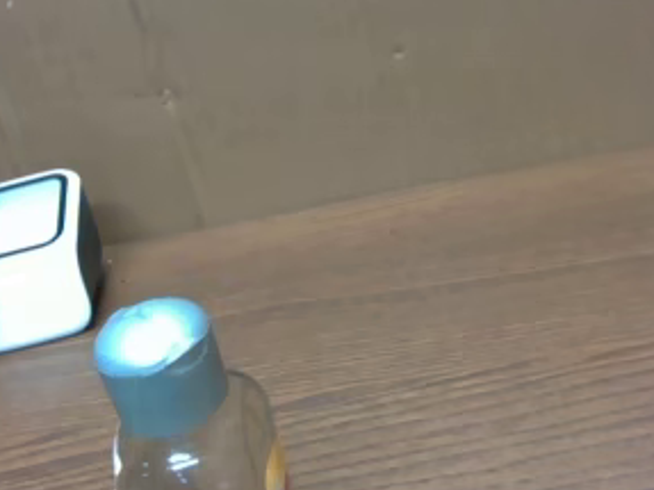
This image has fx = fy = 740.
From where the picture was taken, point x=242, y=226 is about 64 centimeters away.
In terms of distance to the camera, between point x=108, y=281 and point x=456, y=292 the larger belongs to point x=108, y=281.
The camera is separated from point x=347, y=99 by 61 centimeters.
